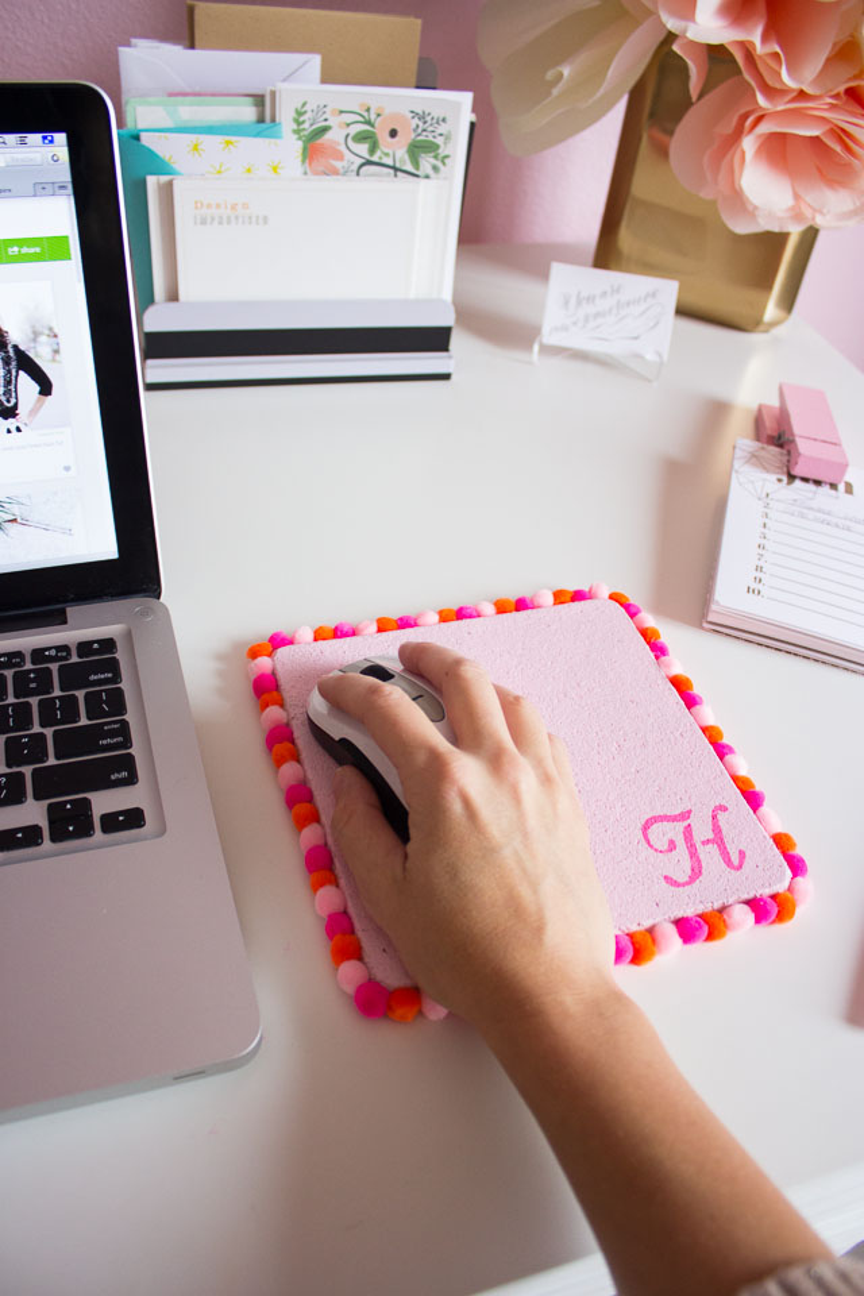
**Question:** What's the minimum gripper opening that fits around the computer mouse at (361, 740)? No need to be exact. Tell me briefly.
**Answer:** 0.06 m

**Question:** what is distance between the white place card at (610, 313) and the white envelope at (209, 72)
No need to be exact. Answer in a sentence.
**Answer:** I'd say 0.28 m.

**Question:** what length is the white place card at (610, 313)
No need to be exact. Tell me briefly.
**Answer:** Roughly 0.08 m at its longest.

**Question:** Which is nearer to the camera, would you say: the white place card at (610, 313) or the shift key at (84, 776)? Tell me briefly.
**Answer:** The shift key.

